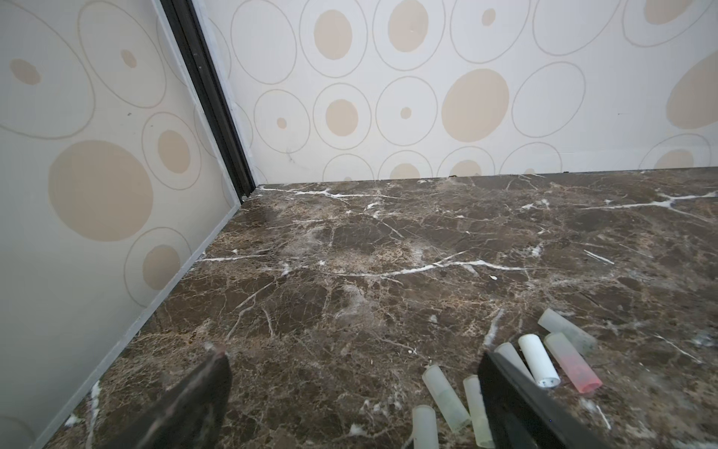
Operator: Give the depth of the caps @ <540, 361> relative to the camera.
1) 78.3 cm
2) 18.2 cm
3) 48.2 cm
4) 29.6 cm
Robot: 2
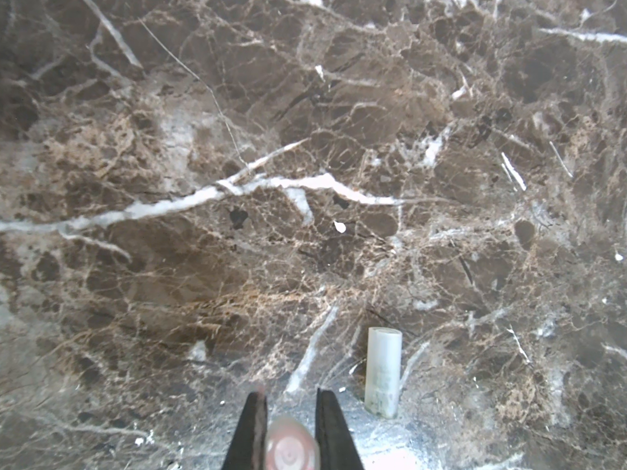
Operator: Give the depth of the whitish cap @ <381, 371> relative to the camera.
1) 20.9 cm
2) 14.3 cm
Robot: 2
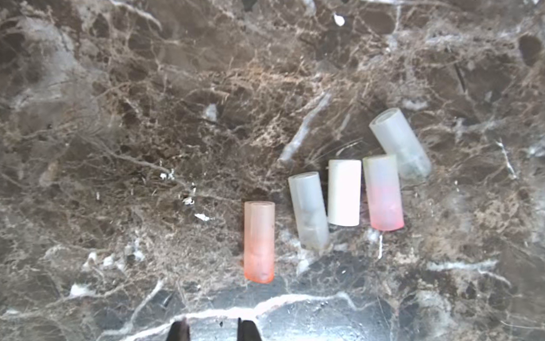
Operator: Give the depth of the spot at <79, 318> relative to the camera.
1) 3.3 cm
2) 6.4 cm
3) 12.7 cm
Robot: 3
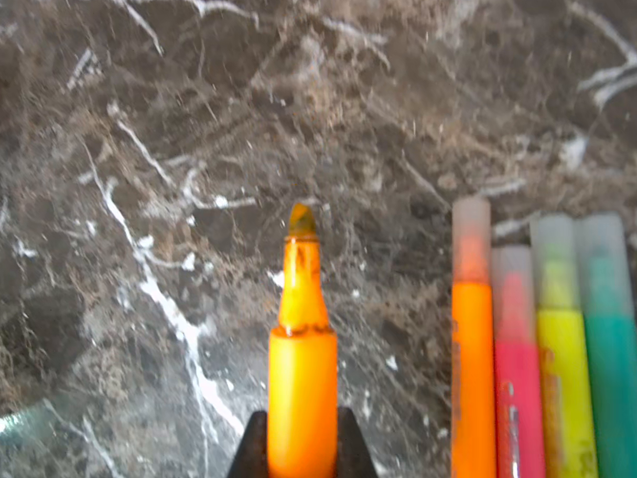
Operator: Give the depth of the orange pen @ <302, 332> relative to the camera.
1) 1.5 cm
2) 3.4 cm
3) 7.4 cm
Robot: 3
